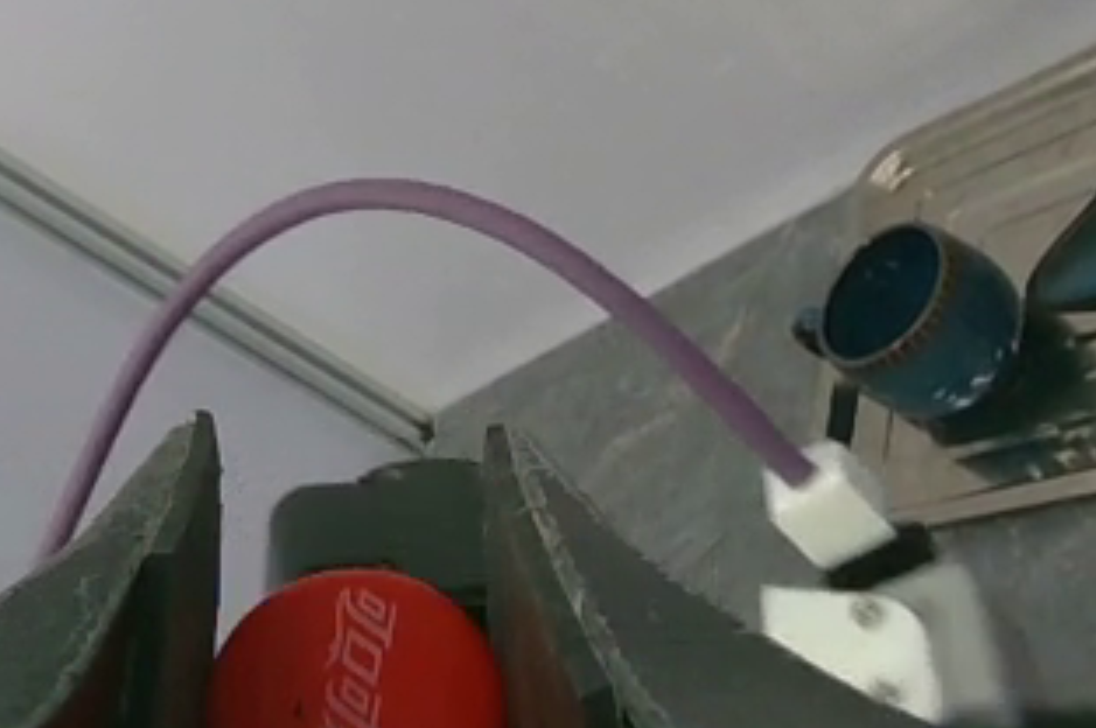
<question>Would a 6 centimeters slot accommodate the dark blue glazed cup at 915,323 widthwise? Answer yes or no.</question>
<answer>No</answer>
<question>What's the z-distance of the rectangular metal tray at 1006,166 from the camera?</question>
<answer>71.3 centimeters</answer>
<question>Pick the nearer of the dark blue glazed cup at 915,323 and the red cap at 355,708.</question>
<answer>The red cap</answer>
